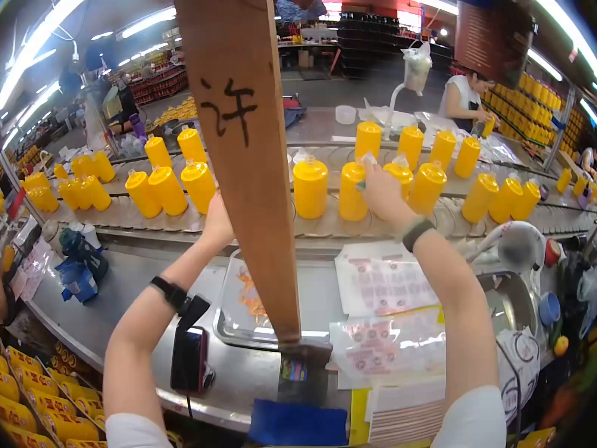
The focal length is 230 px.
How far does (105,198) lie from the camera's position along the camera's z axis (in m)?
0.75

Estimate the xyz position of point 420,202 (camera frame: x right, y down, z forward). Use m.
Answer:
(0.359, -0.060, 0.604)

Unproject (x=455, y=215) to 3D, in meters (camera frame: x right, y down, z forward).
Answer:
(0.554, -0.026, 0.669)

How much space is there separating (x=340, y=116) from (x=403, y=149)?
0.51 m

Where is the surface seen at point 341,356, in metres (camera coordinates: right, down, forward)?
(0.092, 0.274, 0.415)

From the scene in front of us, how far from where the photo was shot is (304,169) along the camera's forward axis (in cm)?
61.0

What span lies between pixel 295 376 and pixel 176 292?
29.0 centimetres

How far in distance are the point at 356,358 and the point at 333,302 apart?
14.2cm

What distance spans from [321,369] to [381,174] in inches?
17.23

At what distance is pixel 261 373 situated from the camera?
413 millimetres

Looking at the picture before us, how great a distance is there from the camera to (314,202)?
2.063 ft

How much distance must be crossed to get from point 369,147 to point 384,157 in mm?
190

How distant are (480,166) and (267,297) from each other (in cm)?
122.6

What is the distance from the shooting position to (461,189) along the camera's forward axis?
954 millimetres

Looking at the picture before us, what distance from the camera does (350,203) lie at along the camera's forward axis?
61.6 cm

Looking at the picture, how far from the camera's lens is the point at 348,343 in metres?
0.43

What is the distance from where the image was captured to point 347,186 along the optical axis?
58.9 cm

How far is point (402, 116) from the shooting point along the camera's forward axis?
124.6 centimetres
